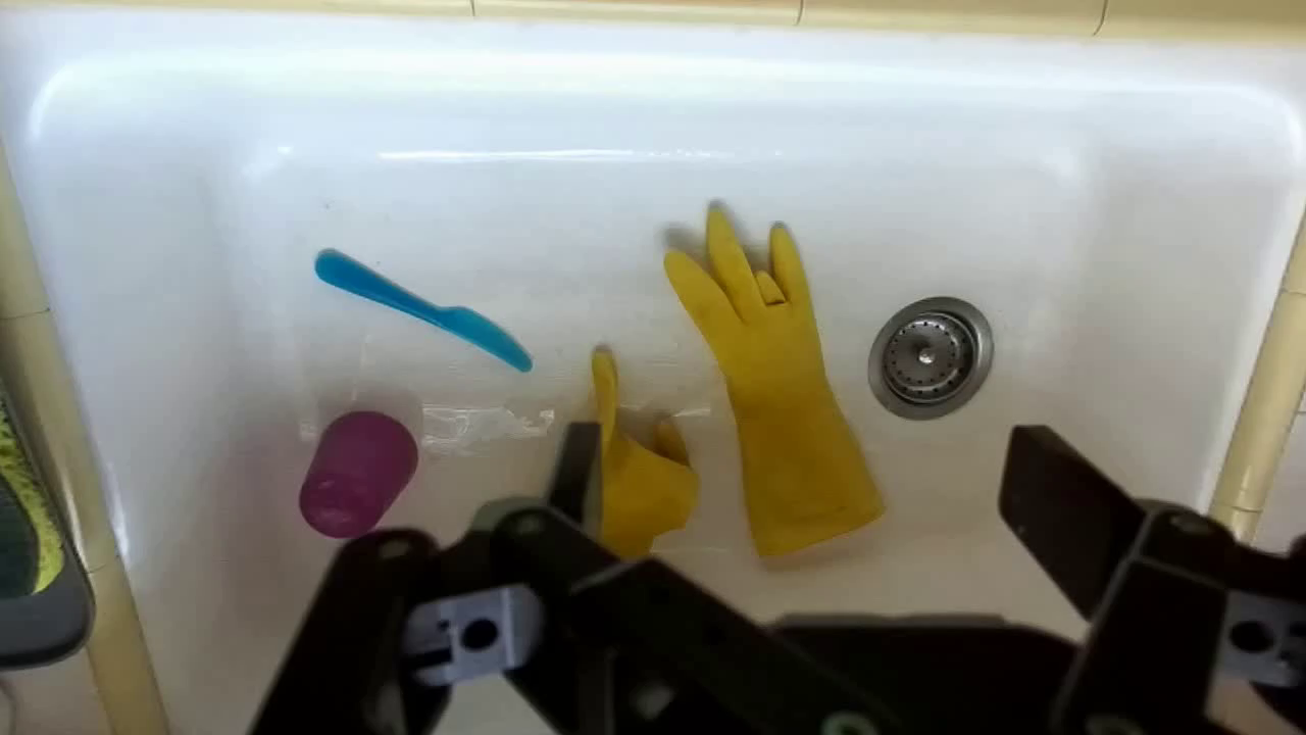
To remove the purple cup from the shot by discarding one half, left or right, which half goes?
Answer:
Left.
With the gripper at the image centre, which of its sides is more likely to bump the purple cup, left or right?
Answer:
Left.
